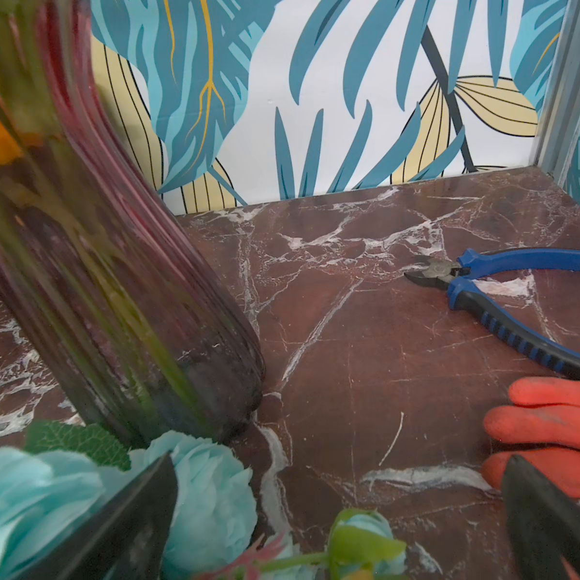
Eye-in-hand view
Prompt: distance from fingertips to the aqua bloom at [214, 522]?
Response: Around 7.8 cm to the aqua bloom at [214, 522].

